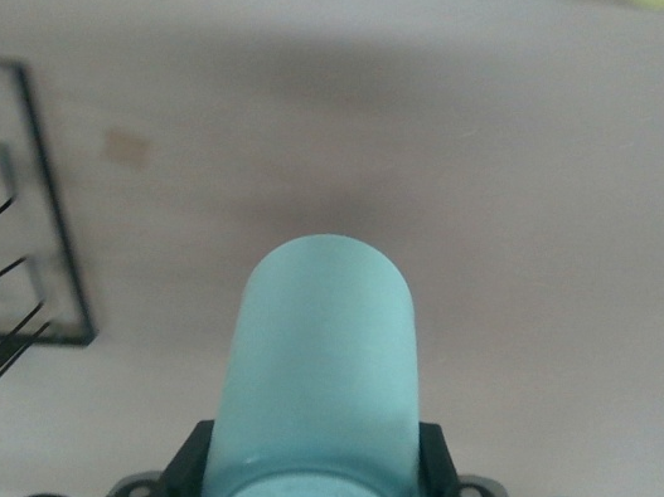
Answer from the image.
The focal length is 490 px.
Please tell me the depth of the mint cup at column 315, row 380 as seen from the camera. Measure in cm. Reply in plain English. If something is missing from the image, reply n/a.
Depth: 12.2 cm.
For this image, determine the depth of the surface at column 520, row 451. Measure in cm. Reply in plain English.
The depth is 47.1 cm.
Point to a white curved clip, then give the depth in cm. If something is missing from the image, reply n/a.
n/a
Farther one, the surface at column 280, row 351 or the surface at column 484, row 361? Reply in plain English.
The surface at column 484, row 361 sits farther back.
